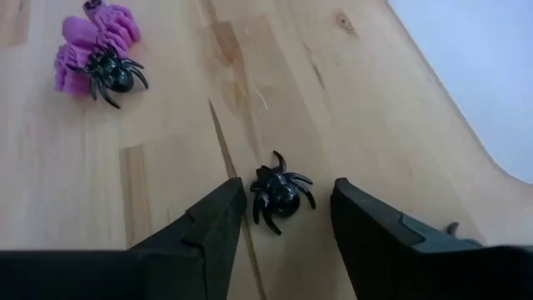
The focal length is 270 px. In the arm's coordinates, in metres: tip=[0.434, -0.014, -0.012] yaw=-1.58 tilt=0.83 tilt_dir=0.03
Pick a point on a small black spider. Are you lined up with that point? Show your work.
Small black spider: pixel (281, 193)
Spot straight below the gripper: (289, 196)
Offset right in the picture ≈ -0.003 m
Offset up in the picture ≈ 0.001 m
Picture right, in the arm's axes = (cos(yaw), sin(yaw)) = (cos(-1.58), sin(-1.58)) = (-0.009, -1.000)
Picture up, in the arm's axes = (-sin(yaw), cos(yaw)) = (1.000, -0.009)
Move = offset right * picture right + offset up * picture up = -0.003 * (-0.009, -1.000) + 0.001 * (1.000, -0.009) = (0.001, 0.003) m
Target = tip + move = (0.434, -0.014) + (0.001, 0.003) = (0.435, -0.011) m
Distance to move = sqrt(0.001^2 + 0.003^2) = 0.003 m
Lined up (within 0.02 m)? 0.003 < 0.02, so yes
